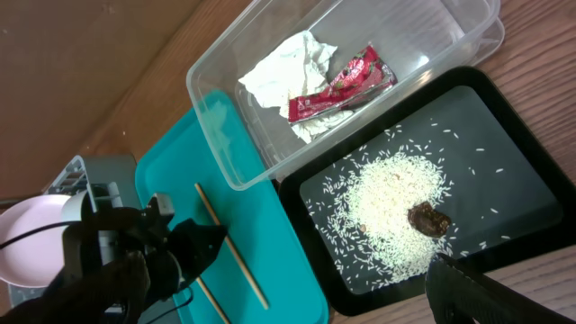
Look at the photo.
**Check the distance from my fingertips to the crinkled red wrapper at pixel (366, 76). A rough figure will do. Answer in a sentence.**
The gap between the jaw tips and the crinkled red wrapper at pixel (366, 76) is about 12 inches.

